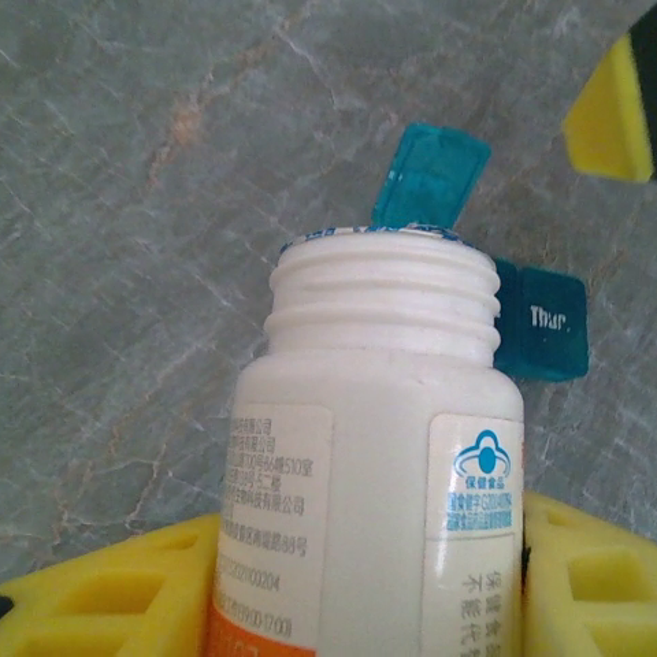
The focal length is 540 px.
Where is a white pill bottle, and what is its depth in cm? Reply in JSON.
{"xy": [372, 541], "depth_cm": 6.1}
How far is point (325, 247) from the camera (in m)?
0.073
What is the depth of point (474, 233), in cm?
22.3
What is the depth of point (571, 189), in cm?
24.5
